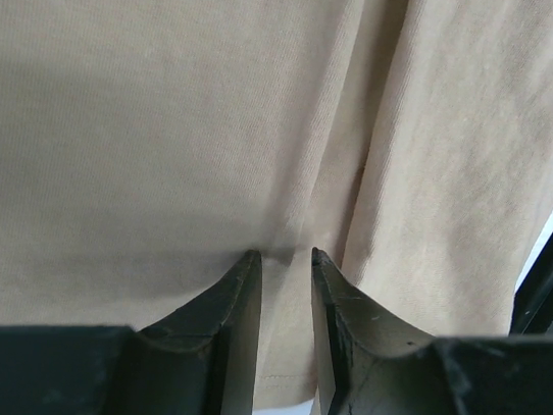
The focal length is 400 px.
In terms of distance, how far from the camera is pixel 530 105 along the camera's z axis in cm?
15.1

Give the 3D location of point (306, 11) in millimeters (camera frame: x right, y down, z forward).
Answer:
(9, -57, 115)

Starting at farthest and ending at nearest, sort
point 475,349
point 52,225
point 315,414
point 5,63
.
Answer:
point 315,414, point 52,225, point 5,63, point 475,349

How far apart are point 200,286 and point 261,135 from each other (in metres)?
0.061

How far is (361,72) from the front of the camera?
12.9 centimetres

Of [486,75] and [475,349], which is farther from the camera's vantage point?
[486,75]

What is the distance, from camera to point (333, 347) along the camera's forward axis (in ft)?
0.216

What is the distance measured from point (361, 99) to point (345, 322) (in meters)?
0.082

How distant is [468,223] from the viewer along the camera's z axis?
0.173 meters

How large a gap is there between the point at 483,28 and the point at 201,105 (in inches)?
3.88

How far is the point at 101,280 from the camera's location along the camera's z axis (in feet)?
0.442

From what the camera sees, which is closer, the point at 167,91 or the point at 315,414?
the point at 167,91

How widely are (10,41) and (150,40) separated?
1.28 inches

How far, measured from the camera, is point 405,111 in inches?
5.15

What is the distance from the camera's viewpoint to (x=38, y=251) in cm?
12.2

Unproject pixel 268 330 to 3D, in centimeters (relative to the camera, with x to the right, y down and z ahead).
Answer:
(-0.3, 5.3, 17.2)

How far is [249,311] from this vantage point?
0.094 meters

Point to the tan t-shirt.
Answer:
(155, 117)
